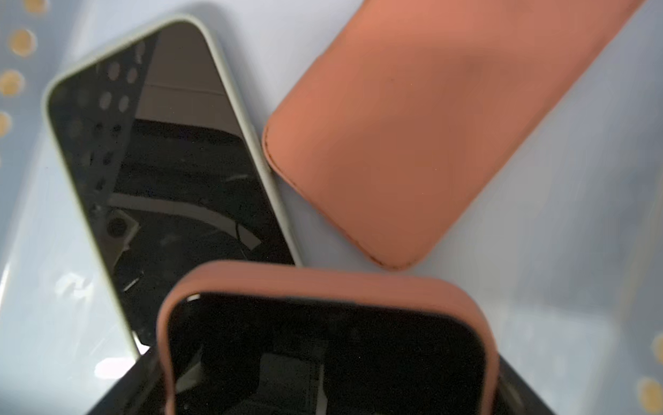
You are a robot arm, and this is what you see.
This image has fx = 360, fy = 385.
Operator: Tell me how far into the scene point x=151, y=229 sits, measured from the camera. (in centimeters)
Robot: 14.0
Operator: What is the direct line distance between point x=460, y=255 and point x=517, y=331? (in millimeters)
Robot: 34
